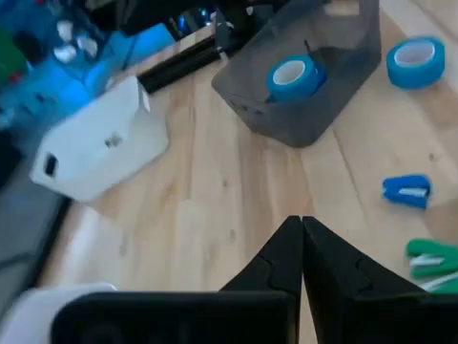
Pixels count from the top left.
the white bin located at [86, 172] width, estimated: 7.6in
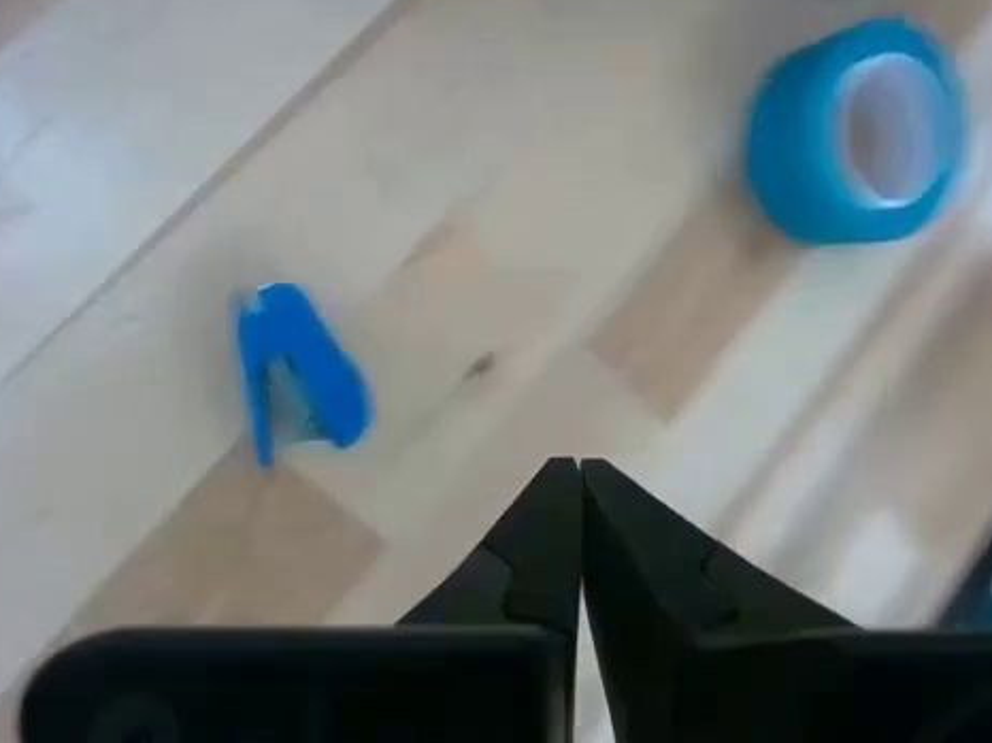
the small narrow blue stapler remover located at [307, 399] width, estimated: 0.9in
